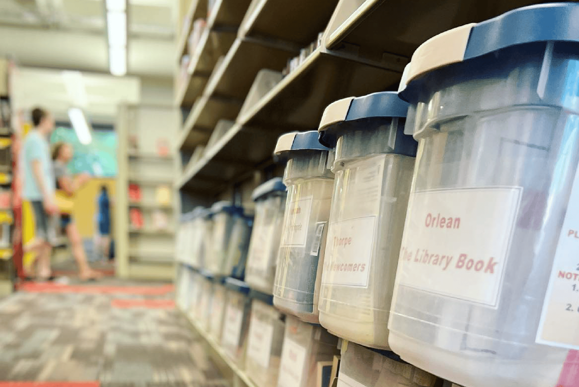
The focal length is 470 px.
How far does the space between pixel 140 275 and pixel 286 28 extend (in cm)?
490

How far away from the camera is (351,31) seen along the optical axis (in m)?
1.05

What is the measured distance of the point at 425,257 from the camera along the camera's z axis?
23.5 inches

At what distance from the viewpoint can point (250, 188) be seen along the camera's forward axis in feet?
10.5

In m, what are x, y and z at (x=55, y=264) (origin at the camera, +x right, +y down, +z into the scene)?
(-4.10, 1.24, 8.14)

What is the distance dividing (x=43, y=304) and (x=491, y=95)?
4.03m

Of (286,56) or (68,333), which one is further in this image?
(68,333)

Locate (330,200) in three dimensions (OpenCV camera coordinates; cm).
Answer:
(9, 2, 104)

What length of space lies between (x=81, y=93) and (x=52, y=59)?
1815 millimetres

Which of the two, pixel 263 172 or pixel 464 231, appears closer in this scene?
pixel 464 231

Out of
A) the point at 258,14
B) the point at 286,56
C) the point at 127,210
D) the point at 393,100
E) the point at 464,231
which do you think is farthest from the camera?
the point at 127,210

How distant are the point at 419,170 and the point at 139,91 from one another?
861 cm

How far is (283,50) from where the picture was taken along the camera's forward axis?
1.95 m

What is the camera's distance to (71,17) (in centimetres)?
645

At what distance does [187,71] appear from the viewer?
11.7 feet

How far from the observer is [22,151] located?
493 cm

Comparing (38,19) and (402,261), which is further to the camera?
(38,19)

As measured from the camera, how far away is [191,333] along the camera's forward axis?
2947 millimetres

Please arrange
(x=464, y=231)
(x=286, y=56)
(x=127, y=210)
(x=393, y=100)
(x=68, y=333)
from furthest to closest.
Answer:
1. (x=127, y=210)
2. (x=68, y=333)
3. (x=286, y=56)
4. (x=393, y=100)
5. (x=464, y=231)

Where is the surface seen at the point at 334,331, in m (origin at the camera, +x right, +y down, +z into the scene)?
(0.08, 0.24, 0.79)

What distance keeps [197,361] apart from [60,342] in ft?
2.69

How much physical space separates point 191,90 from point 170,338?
2008mm

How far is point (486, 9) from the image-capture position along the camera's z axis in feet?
3.08
